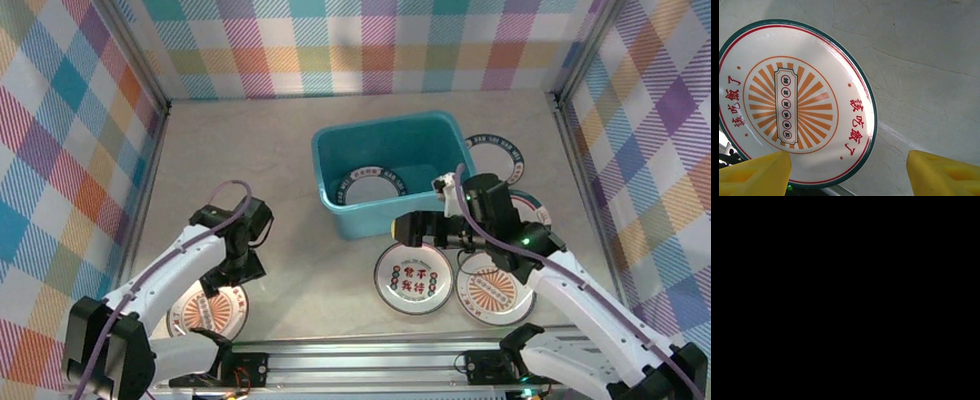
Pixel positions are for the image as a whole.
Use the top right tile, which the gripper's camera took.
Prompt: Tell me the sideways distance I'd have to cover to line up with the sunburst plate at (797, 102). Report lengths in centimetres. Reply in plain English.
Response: The side-to-side move that centers the gripper on the sunburst plate at (797, 102) is 5.3 cm to the left.

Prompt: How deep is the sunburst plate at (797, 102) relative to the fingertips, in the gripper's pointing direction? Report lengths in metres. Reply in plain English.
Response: Depth-wise, along the approach, the sunburst plate at (797, 102) lies in front of the fingers by 0.081 m.

